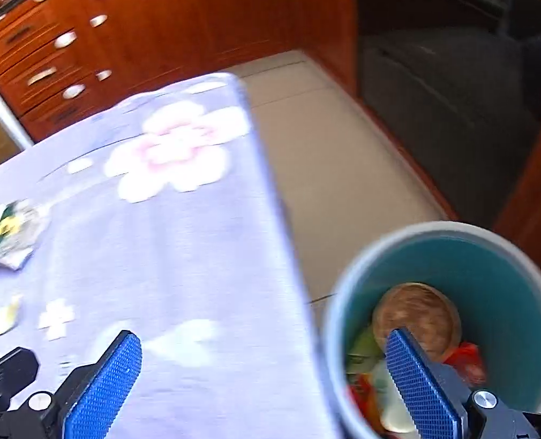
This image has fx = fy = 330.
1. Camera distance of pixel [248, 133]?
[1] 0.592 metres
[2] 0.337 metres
2
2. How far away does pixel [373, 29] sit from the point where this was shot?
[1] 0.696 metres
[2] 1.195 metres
1
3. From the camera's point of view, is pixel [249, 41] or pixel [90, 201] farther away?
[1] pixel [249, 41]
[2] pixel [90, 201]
1
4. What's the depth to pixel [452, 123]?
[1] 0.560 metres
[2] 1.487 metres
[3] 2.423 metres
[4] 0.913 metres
1
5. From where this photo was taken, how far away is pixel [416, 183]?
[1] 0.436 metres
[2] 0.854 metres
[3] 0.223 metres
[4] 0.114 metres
2
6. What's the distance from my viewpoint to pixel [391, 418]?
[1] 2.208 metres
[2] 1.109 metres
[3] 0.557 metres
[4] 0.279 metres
4
